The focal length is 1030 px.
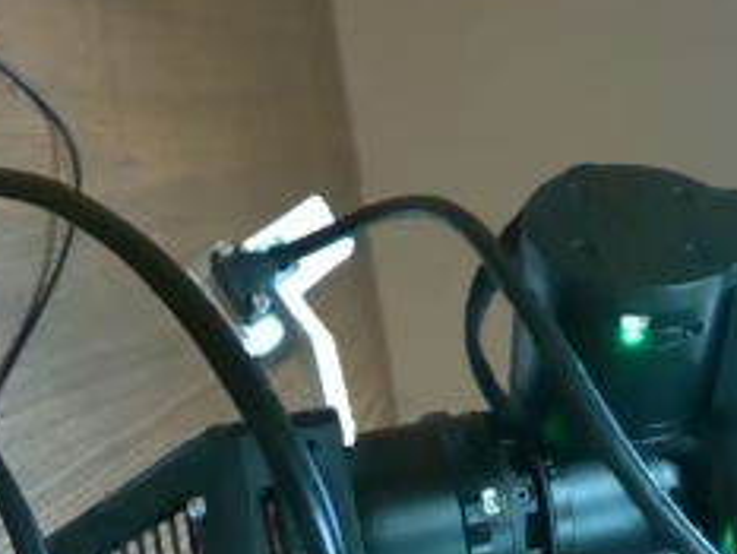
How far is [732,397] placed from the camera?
0.27 meters

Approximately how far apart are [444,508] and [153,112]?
37.7 cm

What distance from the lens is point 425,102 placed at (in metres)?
0.98

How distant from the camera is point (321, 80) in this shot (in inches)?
36.43

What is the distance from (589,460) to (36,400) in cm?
26.0

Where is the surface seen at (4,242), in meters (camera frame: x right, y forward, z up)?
(-0.155, 0.438, 0.014)

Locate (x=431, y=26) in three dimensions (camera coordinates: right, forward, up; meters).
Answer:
(0.058, 0.967, 0.228)

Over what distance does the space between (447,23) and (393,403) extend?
37.0cm

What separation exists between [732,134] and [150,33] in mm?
549

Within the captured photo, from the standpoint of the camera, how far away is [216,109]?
2.241 ft

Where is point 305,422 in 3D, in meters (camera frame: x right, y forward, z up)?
(-0.016, 0.259, -0.037)

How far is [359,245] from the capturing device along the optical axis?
3.219 feet

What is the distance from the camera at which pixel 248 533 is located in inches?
9.82

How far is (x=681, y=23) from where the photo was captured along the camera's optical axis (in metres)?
0.91

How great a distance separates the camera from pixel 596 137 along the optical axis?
0.95 m

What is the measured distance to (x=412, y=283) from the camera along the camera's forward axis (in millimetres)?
1016
